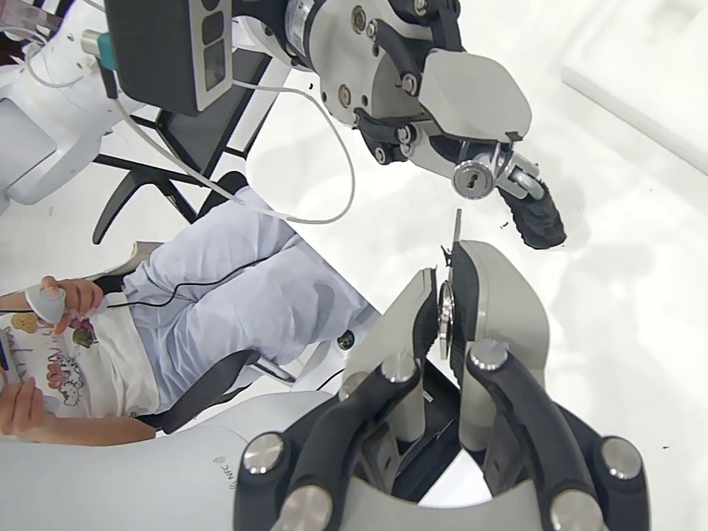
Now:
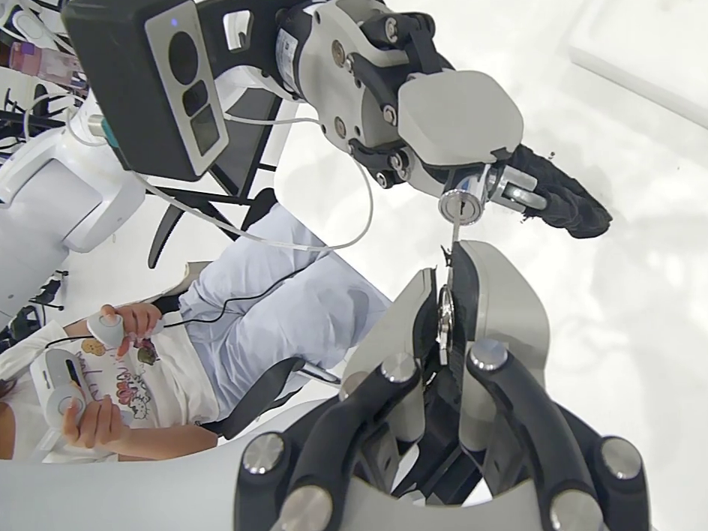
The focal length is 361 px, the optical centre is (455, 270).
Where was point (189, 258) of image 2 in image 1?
[138, 237]
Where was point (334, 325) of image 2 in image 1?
[296, 319]
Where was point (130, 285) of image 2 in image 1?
[64, 262]
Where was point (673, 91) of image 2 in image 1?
[653, 118]
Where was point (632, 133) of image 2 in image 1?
[612, 153]
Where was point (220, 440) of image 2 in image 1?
[159, 434]
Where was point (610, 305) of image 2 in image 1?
[580, 313]
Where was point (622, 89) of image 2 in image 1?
[605, 111]
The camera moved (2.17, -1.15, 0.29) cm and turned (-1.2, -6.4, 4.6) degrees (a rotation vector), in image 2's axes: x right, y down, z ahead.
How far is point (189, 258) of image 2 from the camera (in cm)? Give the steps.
In image 1: (138, 237)
Lens distortion: too large to triangulate
Estimated depth: about 208.6 cm
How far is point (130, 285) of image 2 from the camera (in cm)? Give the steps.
In image 1: (64, 262)
Lens distortion: too large to triangulate
Estimated depth: about 249.3 cm
